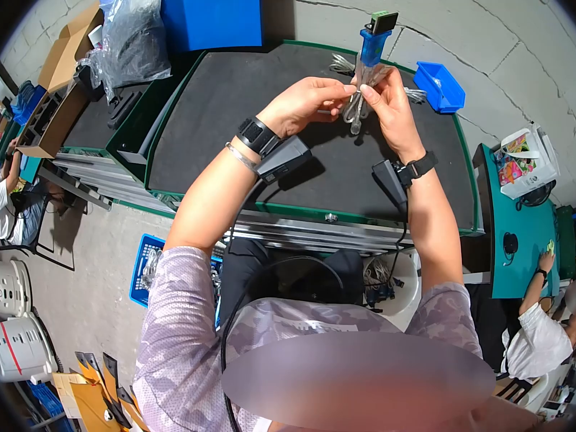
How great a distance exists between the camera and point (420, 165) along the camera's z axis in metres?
0.274

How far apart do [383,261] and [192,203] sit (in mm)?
989

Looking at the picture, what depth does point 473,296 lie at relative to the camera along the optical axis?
0.800 metres

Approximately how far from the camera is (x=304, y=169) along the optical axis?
352 millimetres

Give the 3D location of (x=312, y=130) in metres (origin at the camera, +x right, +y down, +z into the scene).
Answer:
(0.070, -0.249, 0.606)

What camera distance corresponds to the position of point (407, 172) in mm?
287

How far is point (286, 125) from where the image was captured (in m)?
0.275

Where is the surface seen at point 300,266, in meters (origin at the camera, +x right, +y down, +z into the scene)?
(0.061, 0.245, 1.052)

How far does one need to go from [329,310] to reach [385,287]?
2.605ft

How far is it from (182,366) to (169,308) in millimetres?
71

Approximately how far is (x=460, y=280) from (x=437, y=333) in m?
0.118

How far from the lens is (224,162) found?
280 millimetres

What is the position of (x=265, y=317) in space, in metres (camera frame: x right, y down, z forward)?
(-0.033, 0.141, 0.284)

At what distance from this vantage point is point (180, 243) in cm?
27.8

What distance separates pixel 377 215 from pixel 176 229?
31.7 centimetres

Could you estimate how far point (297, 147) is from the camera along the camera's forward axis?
0.865 feet

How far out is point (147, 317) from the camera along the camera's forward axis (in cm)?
19.8
